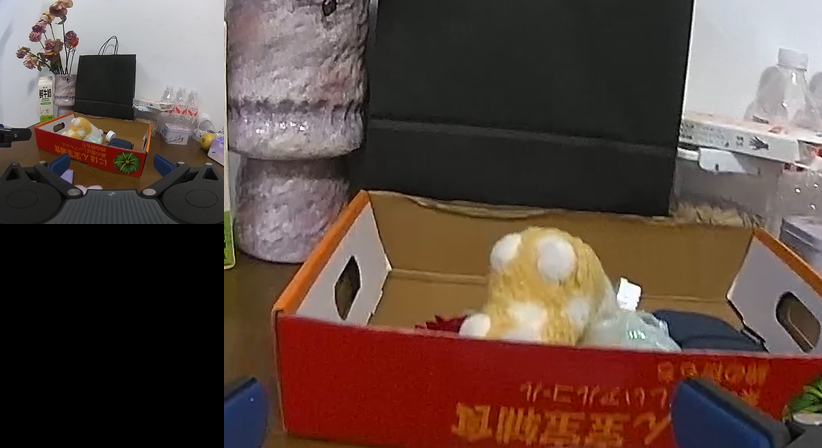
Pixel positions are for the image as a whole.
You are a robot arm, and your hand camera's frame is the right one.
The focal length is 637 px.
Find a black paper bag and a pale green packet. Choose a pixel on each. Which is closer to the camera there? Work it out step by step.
Black paper bag: at (528, 49), depth ≈ 48.3 cm
Pale green packet: at (631, 330), depth ≈ 32.5 cm
Compare the depths: 32.5 < 48.3
Closer: pale green packet
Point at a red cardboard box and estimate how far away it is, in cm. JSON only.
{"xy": [583, 406], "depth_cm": 28.9}
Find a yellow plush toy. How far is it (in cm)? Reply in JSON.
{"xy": [545, 289], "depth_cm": 32.0}
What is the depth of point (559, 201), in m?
0.513
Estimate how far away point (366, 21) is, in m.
0.493
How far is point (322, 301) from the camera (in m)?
0.344
